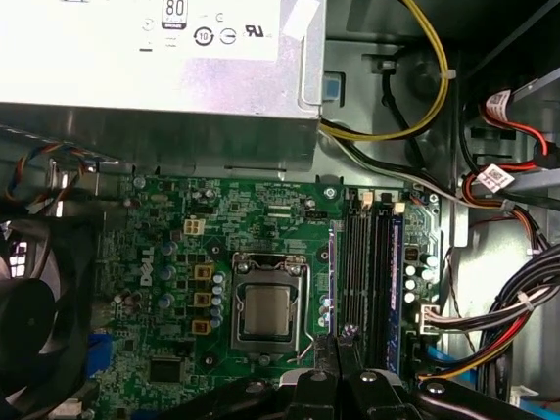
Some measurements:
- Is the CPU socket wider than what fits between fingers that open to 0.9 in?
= Yes.
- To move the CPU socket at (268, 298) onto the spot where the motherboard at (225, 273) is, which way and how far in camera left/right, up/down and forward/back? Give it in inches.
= left 1.2, then up 0.6, then forward 0.2
